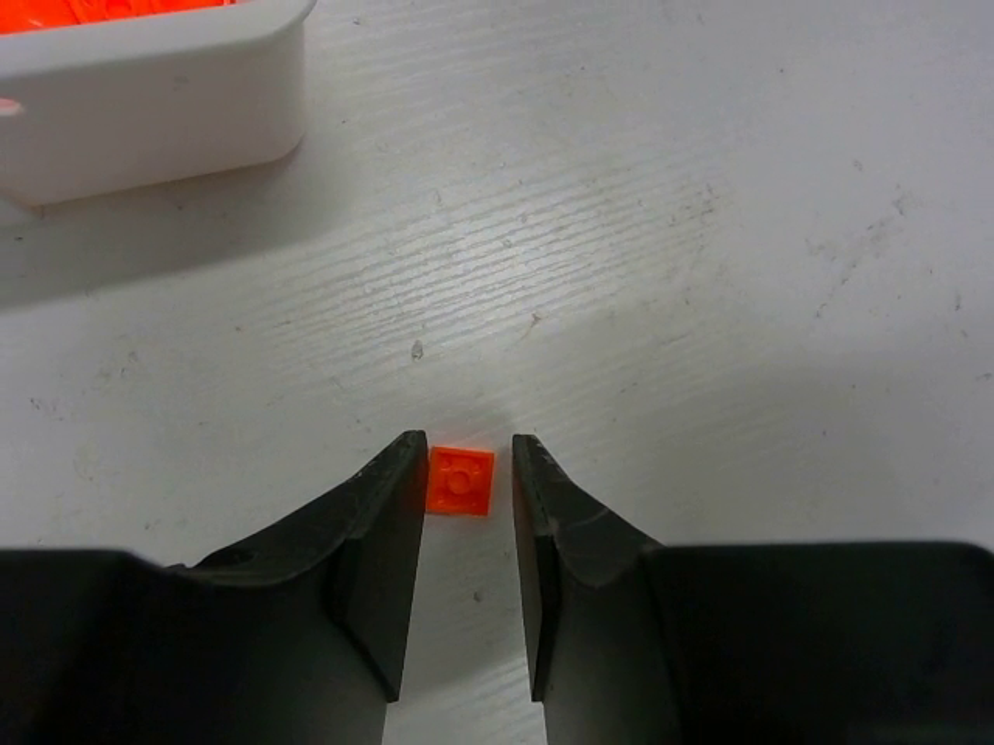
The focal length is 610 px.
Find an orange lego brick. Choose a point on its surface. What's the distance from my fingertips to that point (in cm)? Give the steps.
Where the fingertips would meet: at (476, 447), depth ≈ 14.9 cm
Orange lego brick: at (460, 474), depth ≈ 15.3 cm
Ahead = object depth - fingertip depth = 15.3 - 14.9 = 0.4 cm
Right of the fingertips ≈ -0.4 cm
Down from the fingertips ≈ 0.7 cm
Total distance = sqrt(ahead^2 + right^2 + down^2) = sqrt(0.4^2 + (-0.4)^2 + 0.7^2) = 0.9 cm
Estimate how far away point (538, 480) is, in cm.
10.9
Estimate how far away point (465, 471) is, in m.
0.152
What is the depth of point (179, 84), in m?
0.103
